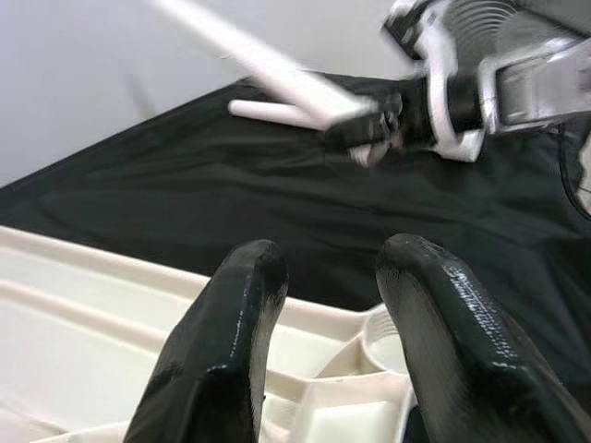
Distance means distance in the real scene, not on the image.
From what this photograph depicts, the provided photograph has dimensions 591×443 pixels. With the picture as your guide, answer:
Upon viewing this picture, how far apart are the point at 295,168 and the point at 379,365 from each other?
0.960 feet

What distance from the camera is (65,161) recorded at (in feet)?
1.762

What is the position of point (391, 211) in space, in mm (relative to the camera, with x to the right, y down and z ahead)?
(94, -10, 384)

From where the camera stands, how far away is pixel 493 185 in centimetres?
39.3

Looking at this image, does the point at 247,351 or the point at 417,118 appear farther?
the point at 417,118

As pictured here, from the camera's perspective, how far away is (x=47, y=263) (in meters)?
0.365

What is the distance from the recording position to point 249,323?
0.063 meters

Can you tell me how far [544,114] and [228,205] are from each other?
12.11 inches

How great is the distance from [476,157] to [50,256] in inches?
18.33

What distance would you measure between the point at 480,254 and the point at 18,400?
0.370m

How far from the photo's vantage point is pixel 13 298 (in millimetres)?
338

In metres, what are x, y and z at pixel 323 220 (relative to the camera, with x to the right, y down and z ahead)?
(0.026, -0.001, 0.386)

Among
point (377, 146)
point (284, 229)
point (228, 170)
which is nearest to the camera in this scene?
point (377, 146)

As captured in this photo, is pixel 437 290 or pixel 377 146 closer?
pixel 437 290

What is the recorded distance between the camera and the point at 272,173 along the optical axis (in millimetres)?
471

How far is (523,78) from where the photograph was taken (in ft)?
0.790

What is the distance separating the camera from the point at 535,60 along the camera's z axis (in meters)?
0.236

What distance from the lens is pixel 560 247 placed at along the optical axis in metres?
0.319

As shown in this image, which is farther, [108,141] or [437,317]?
[108,141]

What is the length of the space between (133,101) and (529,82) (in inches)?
21.78

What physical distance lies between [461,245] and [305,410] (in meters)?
0.205

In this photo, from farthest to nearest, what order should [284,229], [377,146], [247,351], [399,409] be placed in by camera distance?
1. [284,229]
2. [377,146]
3. [399,409]
4. [247,351]

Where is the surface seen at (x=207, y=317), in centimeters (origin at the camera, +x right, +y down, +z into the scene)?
(-1.6, 1.7, 6.5)
